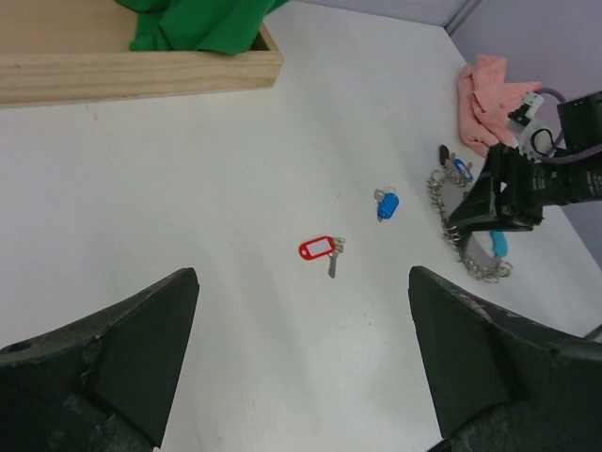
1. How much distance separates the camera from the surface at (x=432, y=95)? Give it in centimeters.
69.8
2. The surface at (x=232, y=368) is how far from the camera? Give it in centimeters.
33.8
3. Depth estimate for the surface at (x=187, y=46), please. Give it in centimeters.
42.3
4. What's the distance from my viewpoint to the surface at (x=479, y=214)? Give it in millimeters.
490
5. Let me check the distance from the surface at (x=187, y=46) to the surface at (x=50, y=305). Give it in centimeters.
30.9
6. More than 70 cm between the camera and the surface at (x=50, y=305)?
No
